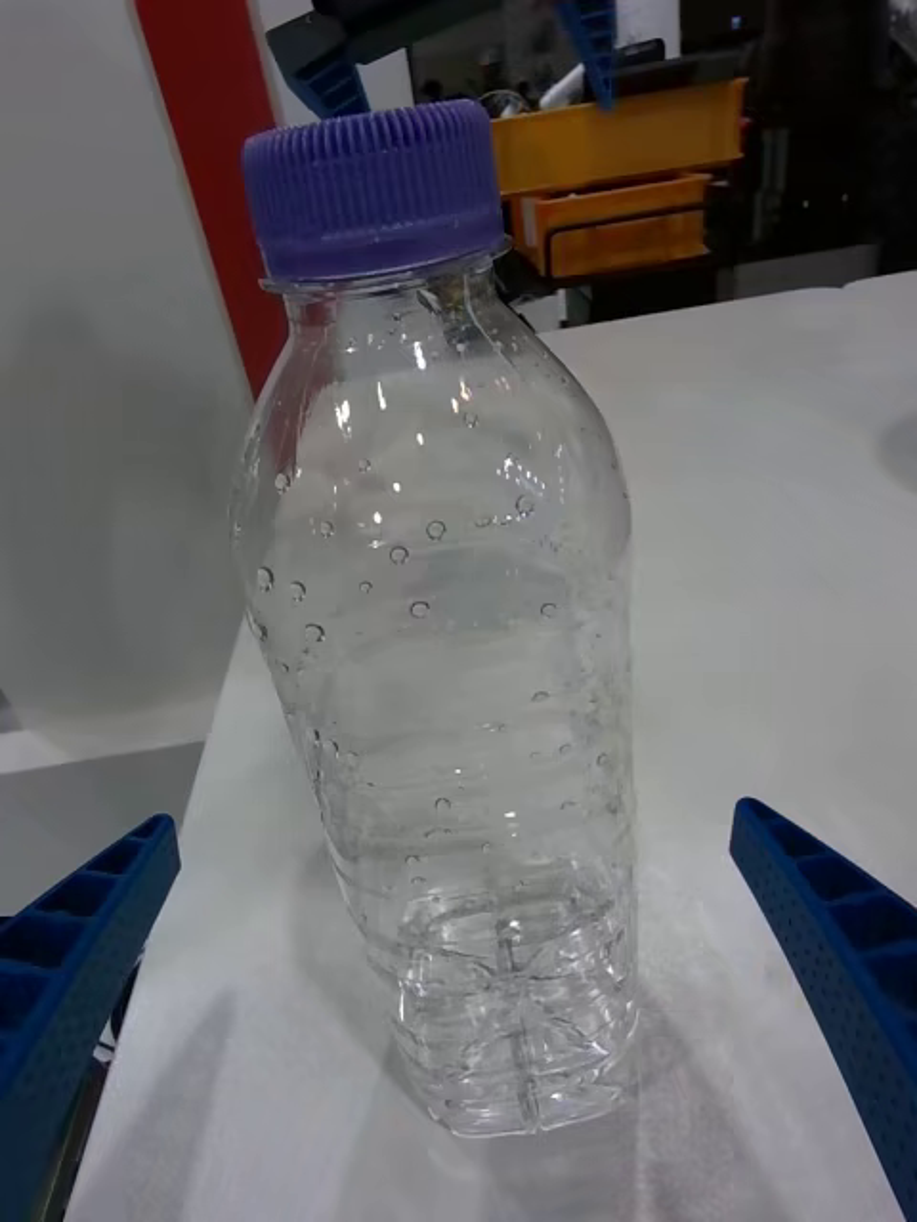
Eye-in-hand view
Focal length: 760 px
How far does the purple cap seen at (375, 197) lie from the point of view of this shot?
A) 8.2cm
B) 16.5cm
A)
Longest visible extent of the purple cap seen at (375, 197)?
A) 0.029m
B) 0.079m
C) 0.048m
A)
